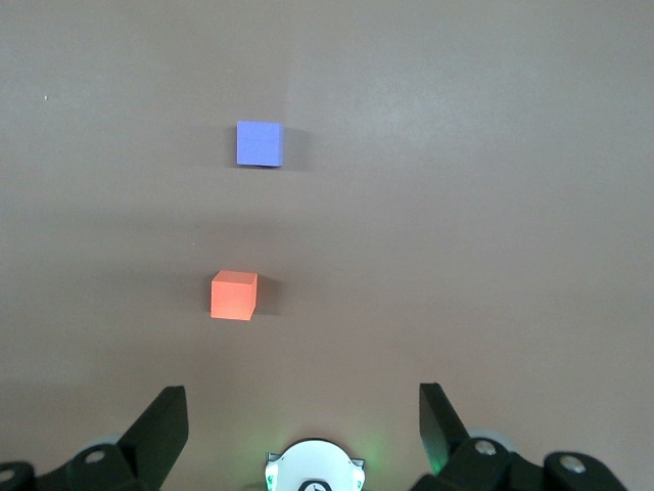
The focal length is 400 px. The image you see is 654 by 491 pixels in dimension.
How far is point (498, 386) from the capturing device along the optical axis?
71.6 centimetres

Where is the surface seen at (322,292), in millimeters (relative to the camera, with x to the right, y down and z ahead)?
(-12, 76, 675)

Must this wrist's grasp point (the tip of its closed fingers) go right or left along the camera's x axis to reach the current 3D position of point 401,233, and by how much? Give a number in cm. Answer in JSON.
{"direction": "right", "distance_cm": 12.8}

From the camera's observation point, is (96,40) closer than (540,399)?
Yes

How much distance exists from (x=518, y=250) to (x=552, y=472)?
0.624 metres

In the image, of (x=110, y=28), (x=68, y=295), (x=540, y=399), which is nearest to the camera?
(x=110, y=28)

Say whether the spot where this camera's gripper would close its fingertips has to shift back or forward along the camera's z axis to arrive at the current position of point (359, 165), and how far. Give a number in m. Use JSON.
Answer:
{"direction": "forward", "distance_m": 0.463}

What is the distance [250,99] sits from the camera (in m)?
0.604

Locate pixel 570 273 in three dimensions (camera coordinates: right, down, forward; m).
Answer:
(0.410, 0.045, 0.667)

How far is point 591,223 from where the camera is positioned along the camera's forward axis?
64.7 centimetres

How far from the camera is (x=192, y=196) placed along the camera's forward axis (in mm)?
639

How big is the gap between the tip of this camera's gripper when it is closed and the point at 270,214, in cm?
50.2

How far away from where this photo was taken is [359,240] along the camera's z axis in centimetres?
65.5

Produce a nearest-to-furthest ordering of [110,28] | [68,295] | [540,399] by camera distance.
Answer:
[110,28] → [68,295] → [540,399]

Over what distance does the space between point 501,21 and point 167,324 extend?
2.368ft

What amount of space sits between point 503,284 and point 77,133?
736 mm

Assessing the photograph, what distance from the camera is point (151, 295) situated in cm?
67.7

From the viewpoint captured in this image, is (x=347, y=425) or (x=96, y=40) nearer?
(x=96, y=40)

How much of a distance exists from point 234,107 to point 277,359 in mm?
429

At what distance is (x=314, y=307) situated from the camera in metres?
0.682

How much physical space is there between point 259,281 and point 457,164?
14.84 inches

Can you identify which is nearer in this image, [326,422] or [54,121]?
[54,121]

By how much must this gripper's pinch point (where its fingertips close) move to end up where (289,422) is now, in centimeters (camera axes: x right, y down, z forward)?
(-6.4, 26.8, 57.1)

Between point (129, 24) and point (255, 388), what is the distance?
0.625 meters

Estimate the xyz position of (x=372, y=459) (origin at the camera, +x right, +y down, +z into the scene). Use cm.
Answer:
(8.2, 40.8, 75.3)

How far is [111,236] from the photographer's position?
2.146ft

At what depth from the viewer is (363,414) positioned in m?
0.730
